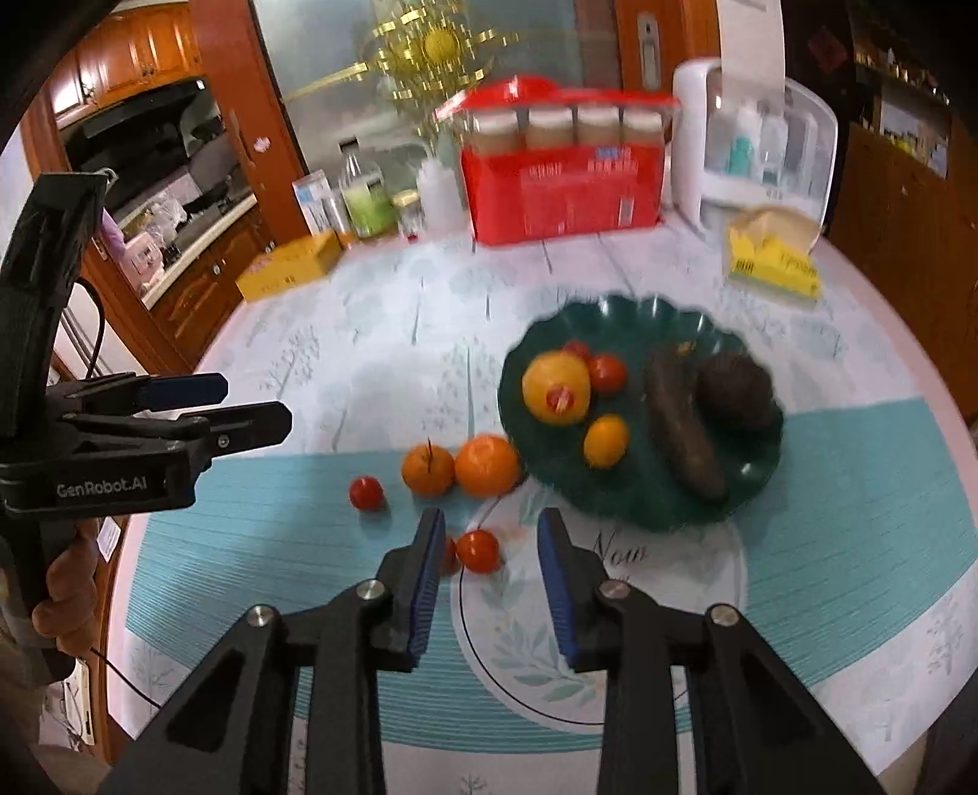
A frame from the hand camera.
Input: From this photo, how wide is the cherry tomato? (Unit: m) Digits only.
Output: 0.029
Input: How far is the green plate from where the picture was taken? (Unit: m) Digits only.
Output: 0.219
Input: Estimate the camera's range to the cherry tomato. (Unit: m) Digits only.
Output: 0.225
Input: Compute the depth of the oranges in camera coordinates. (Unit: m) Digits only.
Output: 0.249
